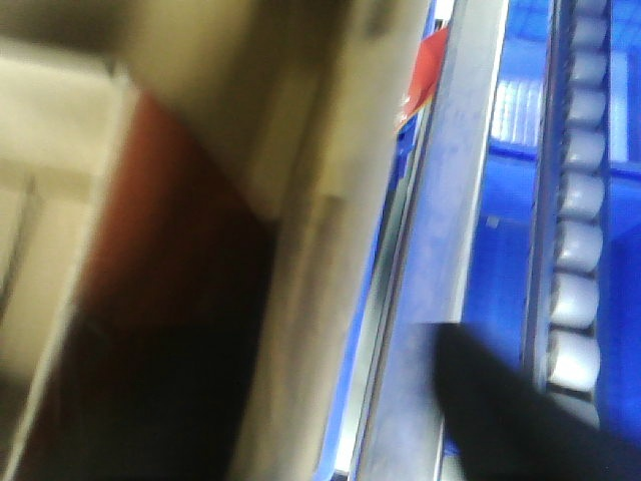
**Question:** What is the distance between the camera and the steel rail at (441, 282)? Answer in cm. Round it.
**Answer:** about 25 cm

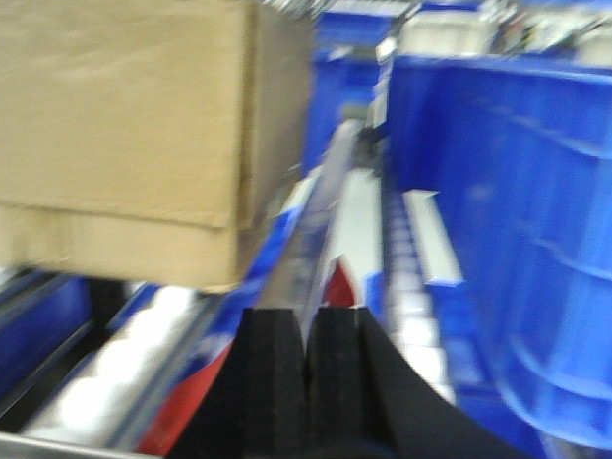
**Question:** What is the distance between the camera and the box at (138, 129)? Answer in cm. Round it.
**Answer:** about 31 cm

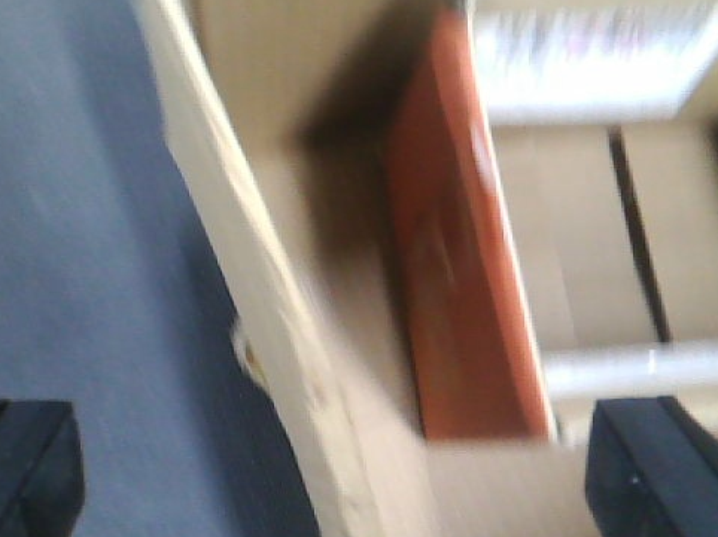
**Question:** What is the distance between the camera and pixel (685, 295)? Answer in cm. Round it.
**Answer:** about 36 cm

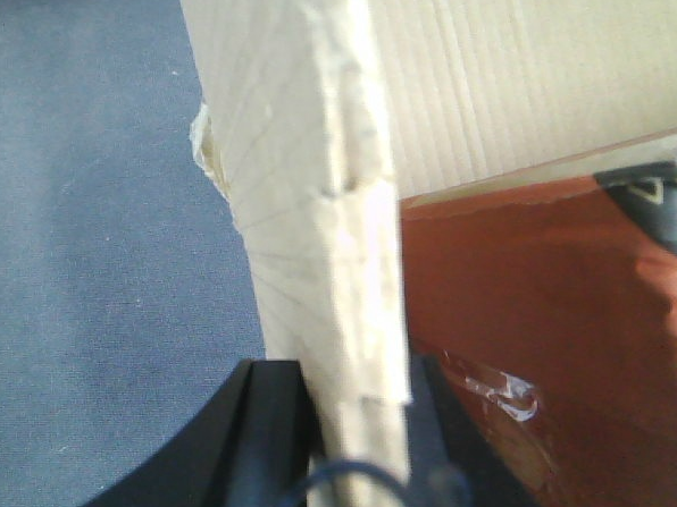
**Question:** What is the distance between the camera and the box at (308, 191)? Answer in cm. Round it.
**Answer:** about 9 cm

